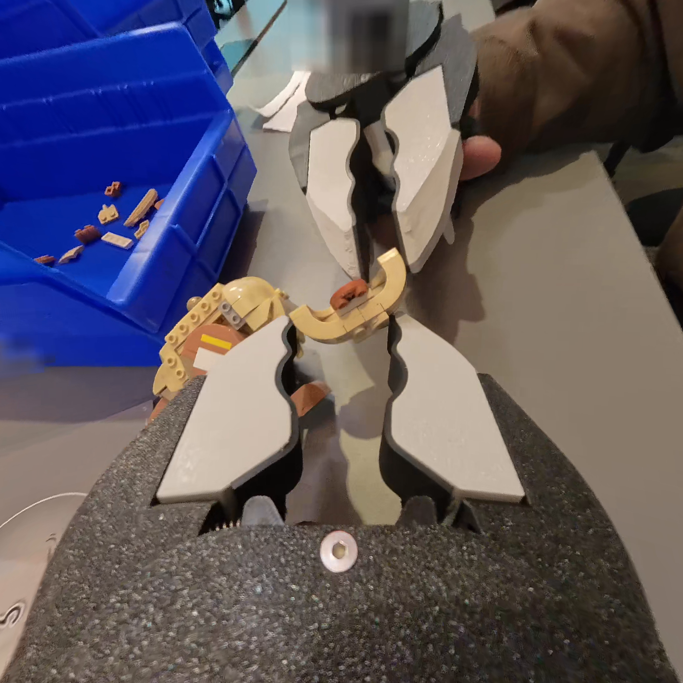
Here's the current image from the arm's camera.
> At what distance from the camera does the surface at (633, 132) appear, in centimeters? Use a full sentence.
The surface at (633, 132) lies at roughly 27.2 centimeters from the camera.
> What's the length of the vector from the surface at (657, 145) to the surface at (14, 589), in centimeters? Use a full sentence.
The Euclidean distance from the surface at (657, 145) to the surface at (14, 589) measures 56.0 centimeters.
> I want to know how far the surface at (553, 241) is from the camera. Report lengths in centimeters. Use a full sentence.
From where the picture was taken, the surface at (553, 241) is about 22.6 centimeters away.
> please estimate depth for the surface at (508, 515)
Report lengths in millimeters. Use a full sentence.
The surface at (508, 515) appears at a camera distance of 58 millimeters.
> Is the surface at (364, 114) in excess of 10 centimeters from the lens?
yes
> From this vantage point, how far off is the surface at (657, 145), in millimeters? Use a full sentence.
The depth of the surface at (657, 145) is 283 millimeters.
